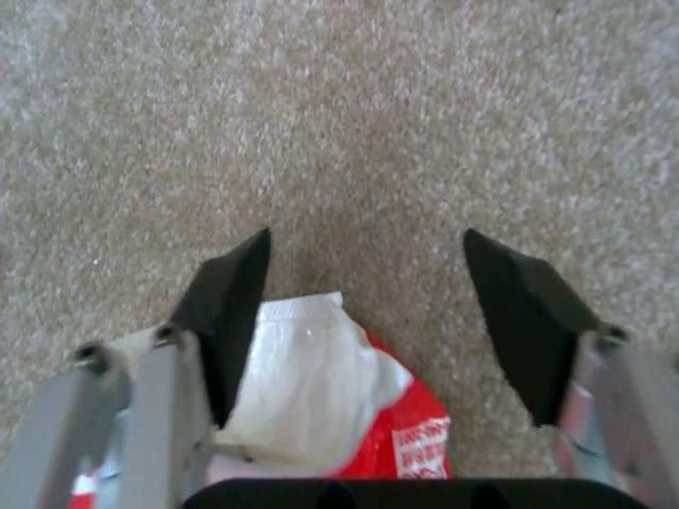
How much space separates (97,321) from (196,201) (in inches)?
3.23

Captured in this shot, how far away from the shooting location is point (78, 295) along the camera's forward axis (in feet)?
0.696

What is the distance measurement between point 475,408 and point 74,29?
0.328 metres

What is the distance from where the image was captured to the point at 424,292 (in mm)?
200

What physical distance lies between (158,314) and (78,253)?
0.206ft

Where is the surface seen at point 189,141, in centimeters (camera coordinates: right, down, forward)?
(-9.8, -5.6, 22.1)

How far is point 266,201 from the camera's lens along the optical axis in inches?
8.35

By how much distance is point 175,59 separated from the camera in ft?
0.749

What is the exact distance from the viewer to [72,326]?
21.1 cm

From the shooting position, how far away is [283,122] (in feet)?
0.695

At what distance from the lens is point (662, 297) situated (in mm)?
188

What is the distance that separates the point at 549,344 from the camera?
3.34 inches

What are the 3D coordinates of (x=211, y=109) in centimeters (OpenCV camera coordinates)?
(-8.3, -7.1, 22.0)

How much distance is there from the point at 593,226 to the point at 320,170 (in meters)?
0.160

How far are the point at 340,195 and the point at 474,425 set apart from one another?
125mm

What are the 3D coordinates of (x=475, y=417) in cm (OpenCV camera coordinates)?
(7.5, 6.7, 18.8)

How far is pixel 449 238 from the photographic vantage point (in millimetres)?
201

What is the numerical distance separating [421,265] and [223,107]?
0.144 m
